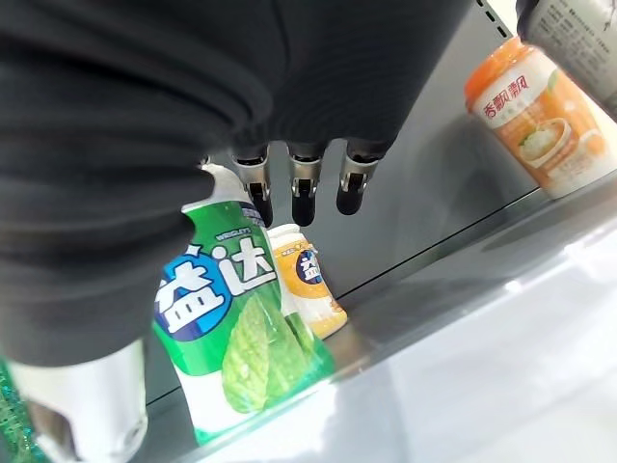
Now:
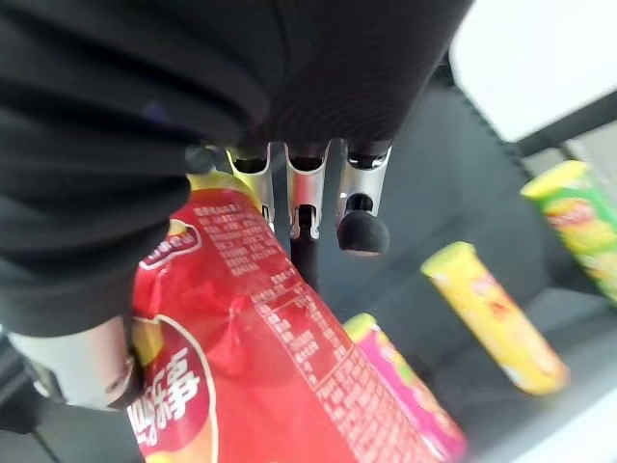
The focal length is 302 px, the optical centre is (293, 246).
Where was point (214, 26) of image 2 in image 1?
on the gripper
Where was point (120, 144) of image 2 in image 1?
on the gripper
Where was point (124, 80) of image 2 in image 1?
on the gripper
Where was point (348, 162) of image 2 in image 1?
on the gripper
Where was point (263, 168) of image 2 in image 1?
on the gripper
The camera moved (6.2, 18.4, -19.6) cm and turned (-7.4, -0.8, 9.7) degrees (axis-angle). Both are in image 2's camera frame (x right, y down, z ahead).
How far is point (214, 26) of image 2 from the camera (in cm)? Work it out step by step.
Same point in image 1: it moves with the camera, so can't triangulate
Depth ~ 3.9 cm
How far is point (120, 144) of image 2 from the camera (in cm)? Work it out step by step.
Same point in image 1: it moves with the camera, so can't triangulate
Depth ~ 4.5 cm
